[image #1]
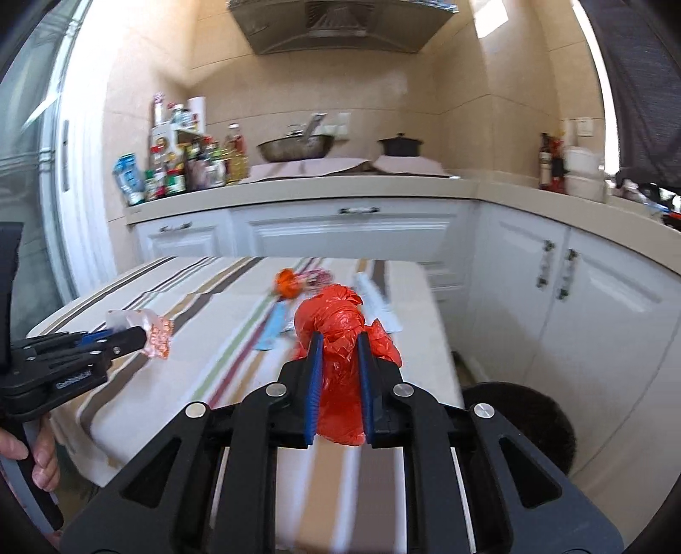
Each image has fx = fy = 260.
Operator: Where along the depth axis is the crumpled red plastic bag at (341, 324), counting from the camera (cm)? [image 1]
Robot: about 12.8 centimeters
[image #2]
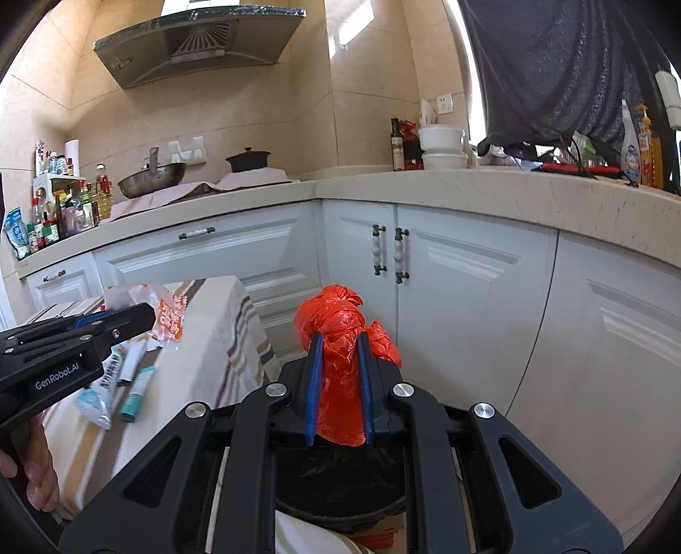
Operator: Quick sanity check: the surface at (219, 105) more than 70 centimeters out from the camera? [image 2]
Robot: yes
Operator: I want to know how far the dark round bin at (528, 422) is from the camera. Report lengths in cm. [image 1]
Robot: about 35.6 centimeters
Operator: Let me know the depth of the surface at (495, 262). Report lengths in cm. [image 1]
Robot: about 73.1 centimeters
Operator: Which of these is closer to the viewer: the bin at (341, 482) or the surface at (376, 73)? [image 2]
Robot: the bin at (341, 482)
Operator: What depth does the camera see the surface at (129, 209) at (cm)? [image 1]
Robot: about 67.2 centimeters
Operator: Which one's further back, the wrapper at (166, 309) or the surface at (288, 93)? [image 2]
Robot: the surface at (288, 93)
